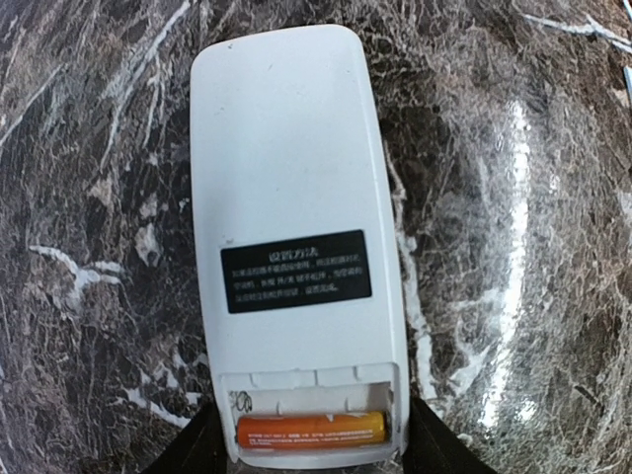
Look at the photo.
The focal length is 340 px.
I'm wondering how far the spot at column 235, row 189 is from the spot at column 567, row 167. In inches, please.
4.8
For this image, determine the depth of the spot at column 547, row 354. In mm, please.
100
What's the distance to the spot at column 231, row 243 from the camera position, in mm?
85
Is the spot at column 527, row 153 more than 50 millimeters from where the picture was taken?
yep
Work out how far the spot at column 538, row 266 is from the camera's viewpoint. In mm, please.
103
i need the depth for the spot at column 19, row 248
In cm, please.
13.9
